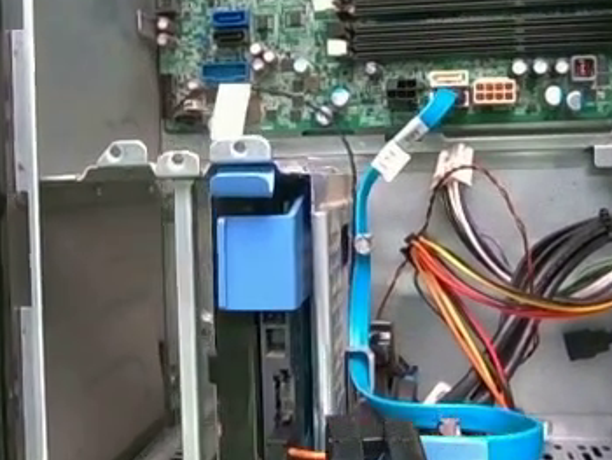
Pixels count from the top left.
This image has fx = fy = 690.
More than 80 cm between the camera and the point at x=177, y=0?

no

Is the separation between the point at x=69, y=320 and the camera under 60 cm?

yes

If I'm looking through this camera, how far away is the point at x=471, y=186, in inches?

12.8 in

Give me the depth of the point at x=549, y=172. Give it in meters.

0.321 m

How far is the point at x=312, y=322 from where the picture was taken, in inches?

8.0 in

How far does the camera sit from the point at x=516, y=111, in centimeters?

31.2 cm

